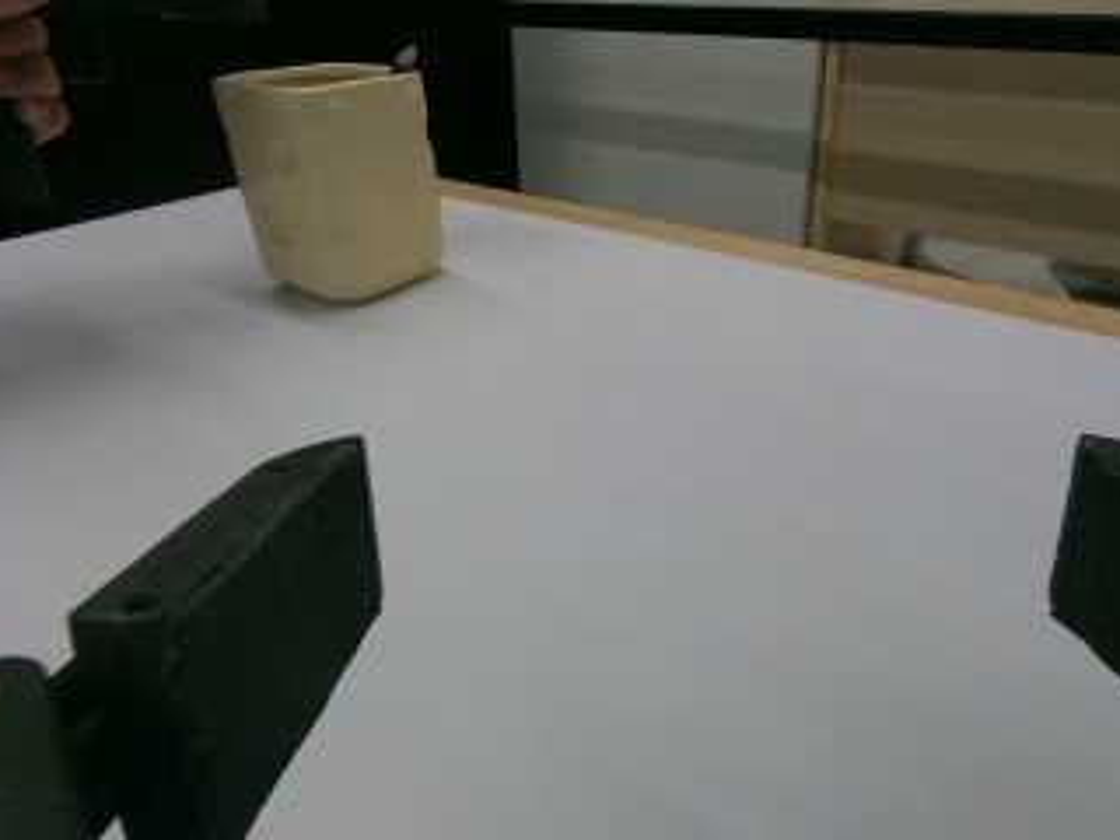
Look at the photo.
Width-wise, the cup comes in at 9.6 cm.
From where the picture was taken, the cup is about 35.6 cm away.
